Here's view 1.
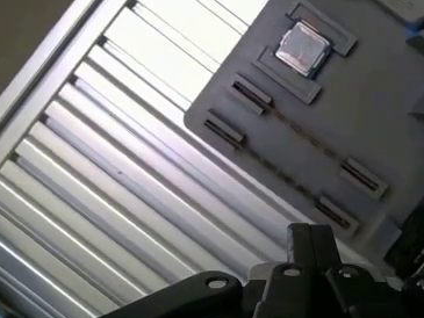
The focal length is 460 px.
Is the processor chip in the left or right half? Right
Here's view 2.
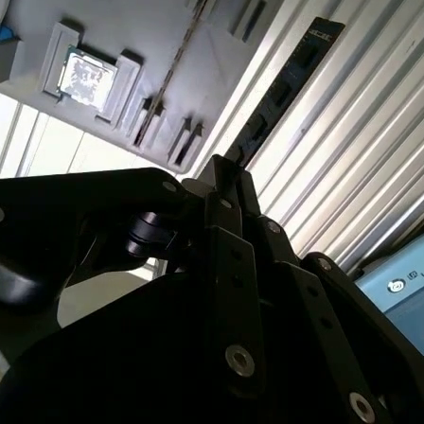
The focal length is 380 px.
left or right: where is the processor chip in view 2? Left
